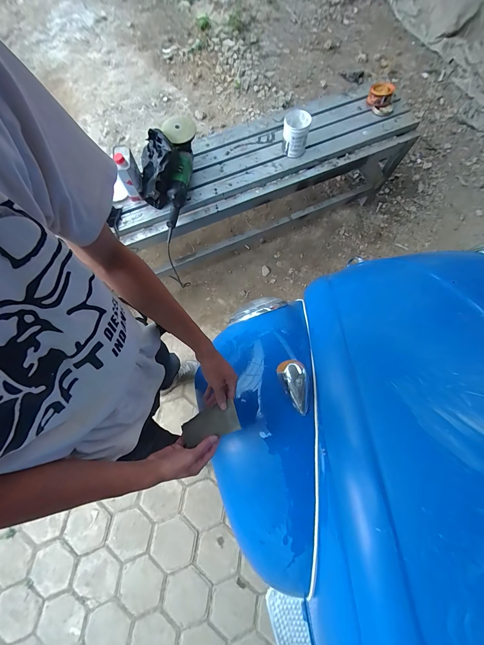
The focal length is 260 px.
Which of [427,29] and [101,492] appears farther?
[427,29]

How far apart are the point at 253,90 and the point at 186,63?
1.837 ft

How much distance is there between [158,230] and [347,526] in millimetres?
1159

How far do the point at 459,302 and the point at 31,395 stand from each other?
2.945 feet

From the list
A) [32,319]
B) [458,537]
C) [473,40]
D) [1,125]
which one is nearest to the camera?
[1,125]

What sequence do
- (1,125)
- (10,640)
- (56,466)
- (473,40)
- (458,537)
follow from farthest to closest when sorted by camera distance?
(473,40) > (10,640) > (458,537) > (56,466) > (1,125)

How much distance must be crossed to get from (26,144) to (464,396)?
2.556ft

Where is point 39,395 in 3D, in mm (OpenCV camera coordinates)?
(-211, 76, 273)

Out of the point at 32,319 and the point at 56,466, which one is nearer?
the point at 32,319

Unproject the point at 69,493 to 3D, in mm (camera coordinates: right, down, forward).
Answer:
(-241, 238, 367)

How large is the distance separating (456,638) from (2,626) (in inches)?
67.07

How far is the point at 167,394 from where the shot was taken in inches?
53.81

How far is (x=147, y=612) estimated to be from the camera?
111.2 centimetres

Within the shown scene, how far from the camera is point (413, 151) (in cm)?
166.7

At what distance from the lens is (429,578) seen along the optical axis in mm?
441

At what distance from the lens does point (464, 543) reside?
44.9 cm

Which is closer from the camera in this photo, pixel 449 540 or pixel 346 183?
pixel 449 540

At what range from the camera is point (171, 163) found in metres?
1.045

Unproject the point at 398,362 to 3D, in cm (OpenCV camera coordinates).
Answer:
(38.5, 9.9, 64.8)

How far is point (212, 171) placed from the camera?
1.189m

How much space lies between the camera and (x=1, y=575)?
45.25 inches

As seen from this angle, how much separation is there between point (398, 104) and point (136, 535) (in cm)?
229.4

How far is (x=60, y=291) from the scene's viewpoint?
0.817 feet
